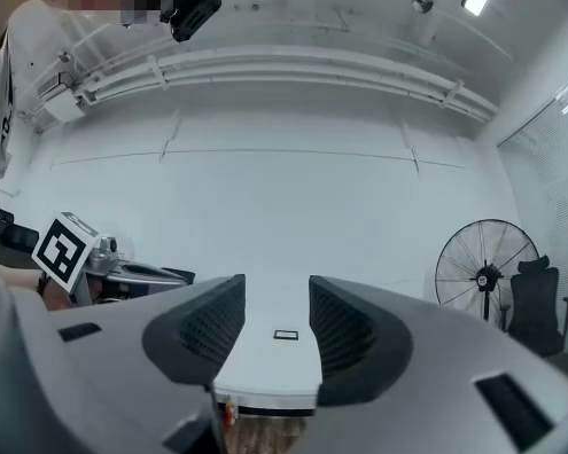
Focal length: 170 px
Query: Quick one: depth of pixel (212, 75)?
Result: Approximately 1150 millimetres.
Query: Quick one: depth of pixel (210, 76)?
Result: Approximately 1152 millimetres.
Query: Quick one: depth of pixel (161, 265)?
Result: Approximately 1232 millimetres.
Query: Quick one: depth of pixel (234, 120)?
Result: Approximately 1469 millimetres.
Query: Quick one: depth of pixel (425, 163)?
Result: Approximately 1410 millimetres.
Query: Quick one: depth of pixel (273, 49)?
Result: Approximately 925 millimetres.
